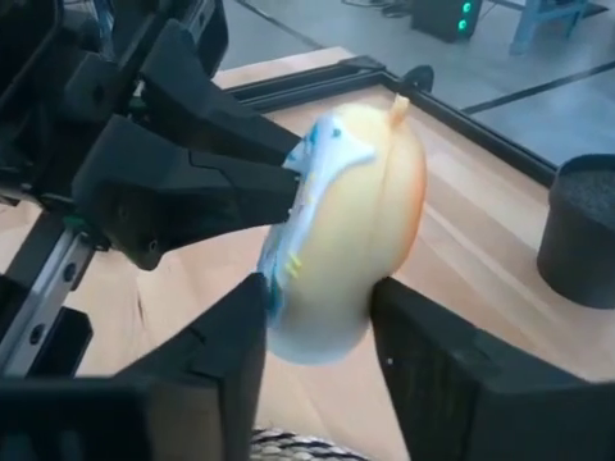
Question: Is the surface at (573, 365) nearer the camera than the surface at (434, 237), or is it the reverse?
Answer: surface at (573, 365)

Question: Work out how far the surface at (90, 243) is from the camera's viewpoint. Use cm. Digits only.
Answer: 13.8

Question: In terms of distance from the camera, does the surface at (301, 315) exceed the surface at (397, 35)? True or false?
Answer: false

